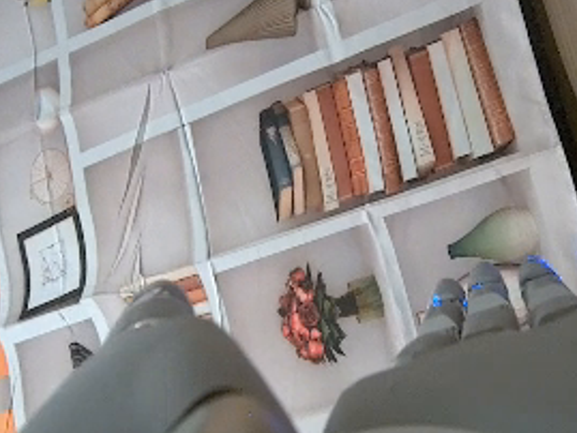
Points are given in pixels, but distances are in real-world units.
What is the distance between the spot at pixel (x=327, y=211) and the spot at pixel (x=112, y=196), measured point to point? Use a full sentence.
A straight line from the spot at pixel (x=327, y=211) to the spot at pixel (x=112, y=196) would be 27.9 centimetres long.
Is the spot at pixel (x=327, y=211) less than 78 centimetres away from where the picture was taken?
Yes
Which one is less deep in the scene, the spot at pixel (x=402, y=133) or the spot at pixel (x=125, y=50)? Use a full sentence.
Of the spot at pixel (x=402, y=133) and the spot at pixel (x=125, y=50), the camera is closer to the spot at pixel (x=402, y=133).
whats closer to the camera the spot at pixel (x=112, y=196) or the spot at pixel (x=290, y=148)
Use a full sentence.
In this photo, of the spot at pixel (x=112, y=196) and the spot at pixel (x=290, y=148), the one closer to the camera is the spot at pixel (x=290, y=148).
